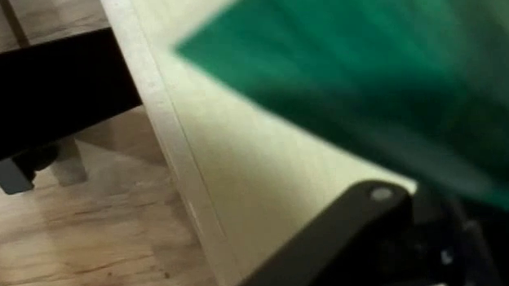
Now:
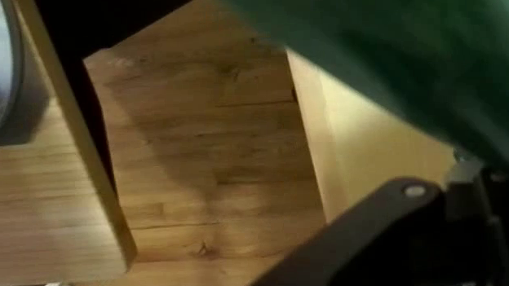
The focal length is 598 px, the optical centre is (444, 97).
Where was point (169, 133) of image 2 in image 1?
hidden
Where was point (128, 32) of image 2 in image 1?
[63, 130]
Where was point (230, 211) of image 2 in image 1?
out of view
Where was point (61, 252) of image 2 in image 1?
out of view
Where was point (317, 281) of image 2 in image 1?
on the gripper
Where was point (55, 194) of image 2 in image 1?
out of view
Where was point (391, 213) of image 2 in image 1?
on the gripper
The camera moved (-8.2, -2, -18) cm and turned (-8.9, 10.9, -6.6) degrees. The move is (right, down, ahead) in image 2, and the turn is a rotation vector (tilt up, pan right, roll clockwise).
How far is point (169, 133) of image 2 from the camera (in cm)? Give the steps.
Match in image 1: hidden, so can't triangulate
Estimated depth ≈ 138.1 cm
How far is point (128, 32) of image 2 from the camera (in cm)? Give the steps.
Match in image 1: (63, 130)
Lens distortion: small
With the camera's turn undone = (63, 130) rotated by (8.9, -10.9, 6.6) degrees = (-122, -25)
Parallax in x = -122 - 128 = -250 px
Pixels from centre = -122 - 444 = -566 px
Depth = (focal length · move right - pixels from centre · move ahead) / parallax = (598 · (-8.2) - (-566) · (-18)) / (-250) = (-4903.6 - 10188) / (-250) = -15091.6 / (-250) = 60.4 cm
